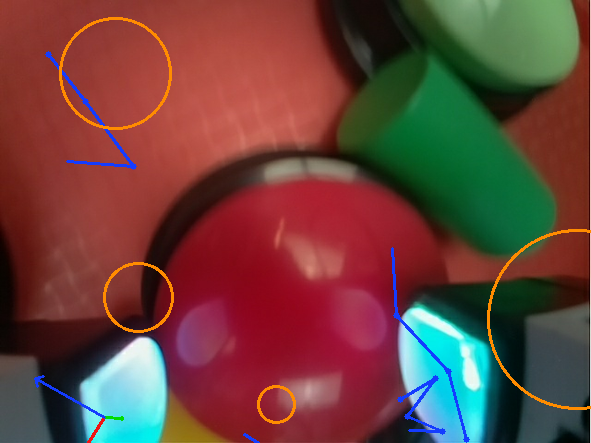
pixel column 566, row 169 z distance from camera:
10 cm
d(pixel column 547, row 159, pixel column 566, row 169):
1 cm
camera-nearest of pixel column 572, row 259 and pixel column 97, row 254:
pixel column 97, row 254
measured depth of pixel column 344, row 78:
9 cm
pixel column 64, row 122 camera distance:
8 cm
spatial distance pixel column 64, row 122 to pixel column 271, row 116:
6 cm
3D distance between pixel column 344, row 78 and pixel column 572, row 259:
11 cm
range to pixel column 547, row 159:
10 cm
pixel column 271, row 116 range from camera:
8 cm
